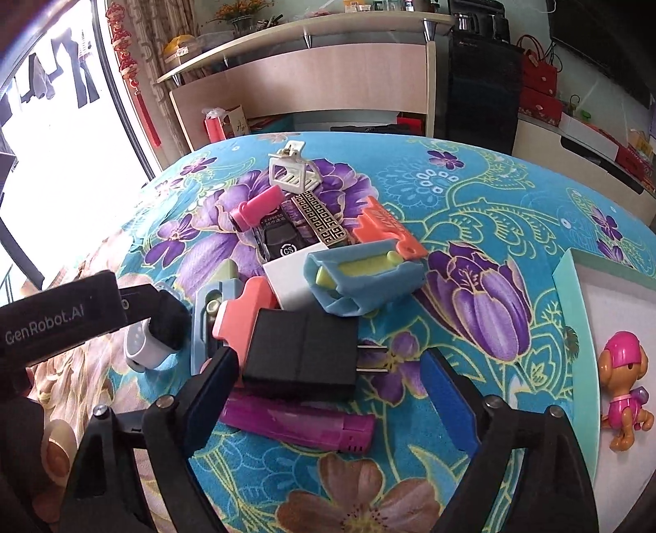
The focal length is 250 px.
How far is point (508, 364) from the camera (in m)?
0.113
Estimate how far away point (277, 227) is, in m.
0.177
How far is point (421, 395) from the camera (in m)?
0.114
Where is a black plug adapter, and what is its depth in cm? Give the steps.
Position in the image: (301, 354)
Edge pixels: (248, 351), (357, 357)
Apparent size = √((357 - 248)² + (357 - 351)²) = 109 px
True size ≈ 5.0 cm
Distance = focal length × true size / apparent size = 250 × 5.0 / 109 = 11.5 cm
